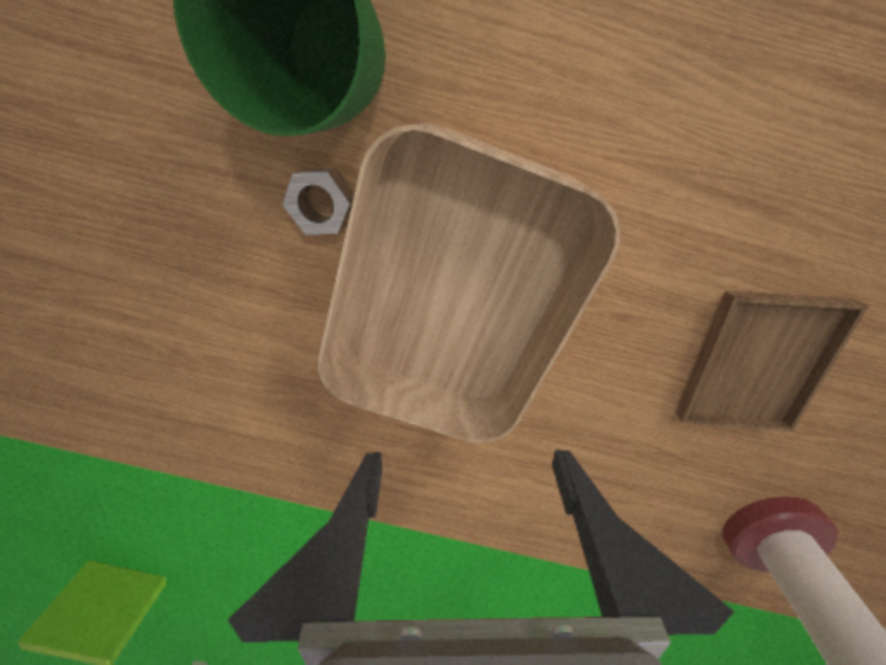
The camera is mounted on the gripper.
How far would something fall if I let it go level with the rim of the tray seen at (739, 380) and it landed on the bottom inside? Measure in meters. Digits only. 0.010
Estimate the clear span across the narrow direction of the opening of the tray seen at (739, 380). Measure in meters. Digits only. 0.082
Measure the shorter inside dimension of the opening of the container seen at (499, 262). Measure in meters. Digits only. 0.144
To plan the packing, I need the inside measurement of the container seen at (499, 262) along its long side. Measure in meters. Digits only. 0.186
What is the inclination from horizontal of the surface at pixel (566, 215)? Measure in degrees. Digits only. 0
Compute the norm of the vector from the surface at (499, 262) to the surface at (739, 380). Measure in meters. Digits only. 0.215
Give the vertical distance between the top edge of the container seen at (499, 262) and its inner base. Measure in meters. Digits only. 0.051
